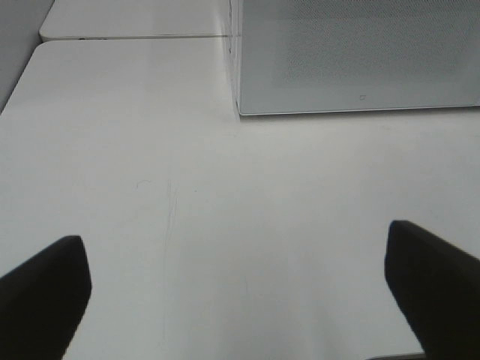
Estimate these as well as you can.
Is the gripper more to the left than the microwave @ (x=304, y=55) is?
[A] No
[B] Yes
[B]
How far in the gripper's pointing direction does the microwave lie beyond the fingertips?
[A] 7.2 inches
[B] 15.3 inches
[B]
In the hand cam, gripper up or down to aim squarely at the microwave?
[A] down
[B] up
[B]
